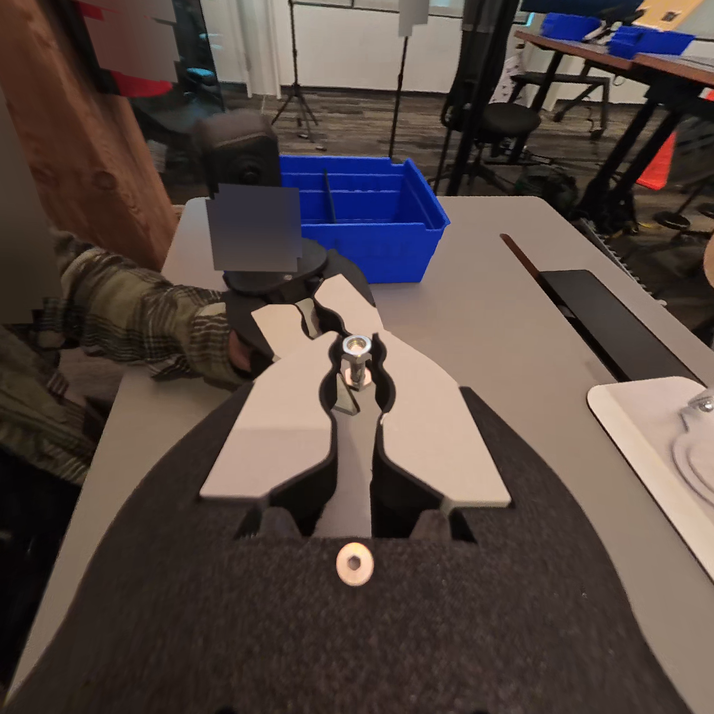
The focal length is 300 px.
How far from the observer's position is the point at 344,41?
3653 millimetres

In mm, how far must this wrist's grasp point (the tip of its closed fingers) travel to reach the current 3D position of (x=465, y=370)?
262

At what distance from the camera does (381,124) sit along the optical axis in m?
3.359

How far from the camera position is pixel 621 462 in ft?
1.010

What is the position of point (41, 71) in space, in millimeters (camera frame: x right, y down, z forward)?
(-453, -411, 431)

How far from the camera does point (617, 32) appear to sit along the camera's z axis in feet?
5.164

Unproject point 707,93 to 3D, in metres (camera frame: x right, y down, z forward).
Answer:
(1.947, -1.466, 1.664)

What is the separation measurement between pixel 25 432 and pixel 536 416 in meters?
0.484

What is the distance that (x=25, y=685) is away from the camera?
40 millimetres

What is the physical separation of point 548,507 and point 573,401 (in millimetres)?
360

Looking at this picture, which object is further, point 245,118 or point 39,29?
point 39,29

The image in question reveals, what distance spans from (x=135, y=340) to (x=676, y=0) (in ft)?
10.093

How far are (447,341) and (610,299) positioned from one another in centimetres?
30.0

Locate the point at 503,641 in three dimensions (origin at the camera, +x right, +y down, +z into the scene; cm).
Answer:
(2.0, 3.9, 4.1)

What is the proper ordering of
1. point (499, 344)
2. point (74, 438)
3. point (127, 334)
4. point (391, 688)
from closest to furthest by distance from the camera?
point (391, 688), point (74, 438), point (127, 334), point (499, 344)

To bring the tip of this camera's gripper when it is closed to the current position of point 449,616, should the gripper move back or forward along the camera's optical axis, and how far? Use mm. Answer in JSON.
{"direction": "back", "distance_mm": 100}

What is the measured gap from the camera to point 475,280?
47.9 centimetres

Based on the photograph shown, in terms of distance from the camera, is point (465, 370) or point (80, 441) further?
point (465, 370)

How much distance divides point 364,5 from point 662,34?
3511 millimetres

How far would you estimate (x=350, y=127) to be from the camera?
3.229 meters

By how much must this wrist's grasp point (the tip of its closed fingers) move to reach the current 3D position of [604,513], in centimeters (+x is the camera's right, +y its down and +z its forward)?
(22.8, 15.3, 13.3)

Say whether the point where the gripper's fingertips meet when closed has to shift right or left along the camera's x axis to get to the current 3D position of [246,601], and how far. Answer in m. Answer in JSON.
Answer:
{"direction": "left", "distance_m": 0.017}

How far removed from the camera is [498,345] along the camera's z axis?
1.300 feet

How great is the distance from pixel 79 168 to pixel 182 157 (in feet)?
7.195

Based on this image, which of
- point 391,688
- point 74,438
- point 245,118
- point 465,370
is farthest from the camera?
point 465,370

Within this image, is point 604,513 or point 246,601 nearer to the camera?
point 246,601

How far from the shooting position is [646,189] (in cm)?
271.4
